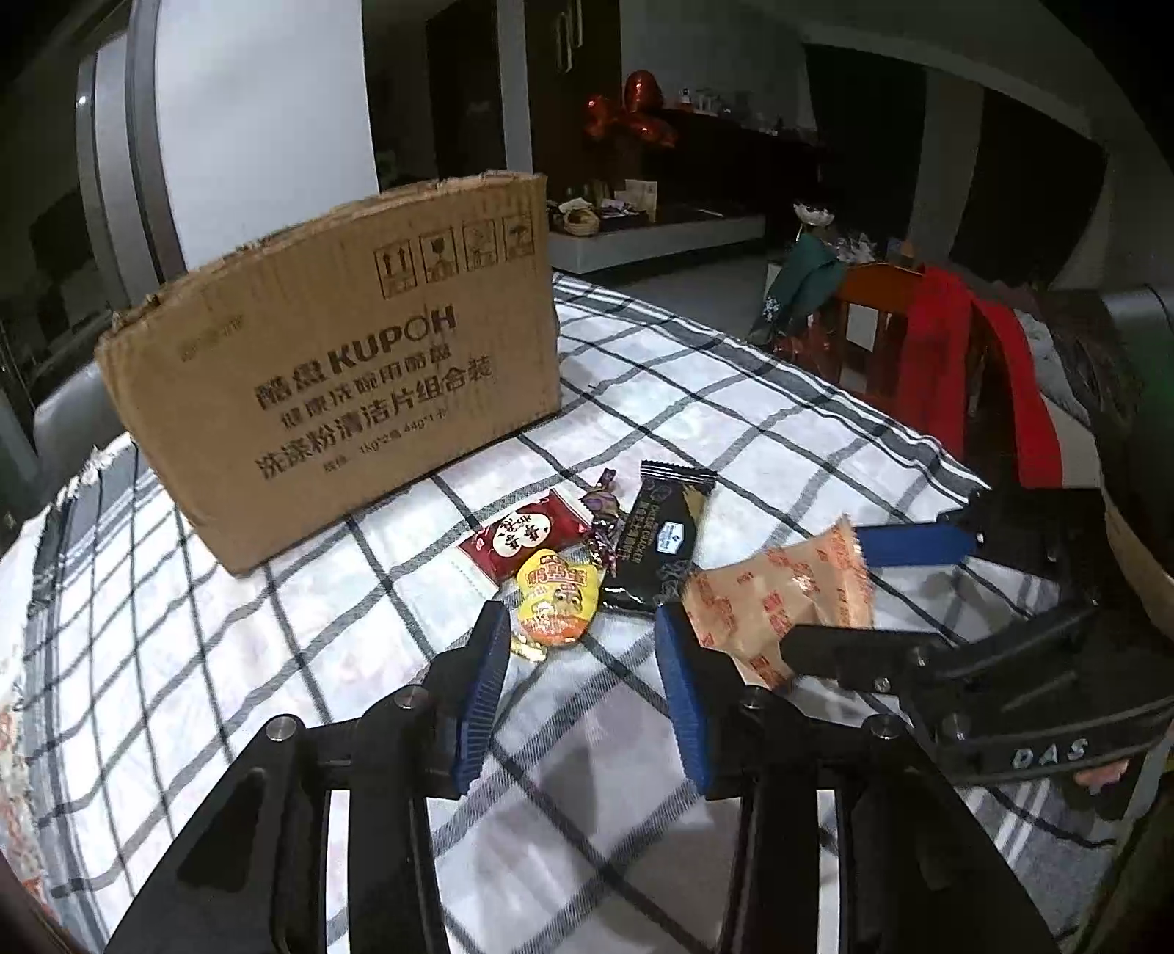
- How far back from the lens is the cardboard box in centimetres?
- 18.1 cm
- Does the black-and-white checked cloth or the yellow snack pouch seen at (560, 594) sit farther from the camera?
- the yellow snack pouch
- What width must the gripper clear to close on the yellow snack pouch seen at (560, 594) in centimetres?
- 3.2 cm
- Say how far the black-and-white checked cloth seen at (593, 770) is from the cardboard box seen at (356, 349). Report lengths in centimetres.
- 20.3 cm
